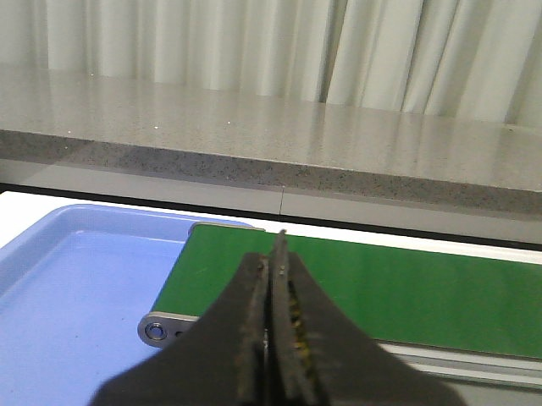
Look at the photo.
Guess how far pixel <152, 136> is from the lens.
A. 100.3cm B. 64.4cm C. 156.2cm
Answer:
B
Looking at this photo, what's the depth of pixel <464, 218>?
A. 313.1cm B. 106.9cm C. 182.9cm D. 62.4cm
Answer:
D
Estimate depth: pixel <492, 44>.
A. 180.5cm B. 111.7cm C. 291.8cm
Answer:
B
what depth is pixel <131, 217> at
A. 52.7cm B. 207.1cm C. 104.4cm D. 410.8cm
Answer:
A
How far would I have to move to get from pixel <81, 286> to pixel <131, 217> in a straight line?
A. 12.0cm B. 23.5cm C. 6.1cm
Answer:
A
Please report the distance between the lens and pixel <81, 286>.
A. 42.5cm B. 19.4cm
Answer:
A
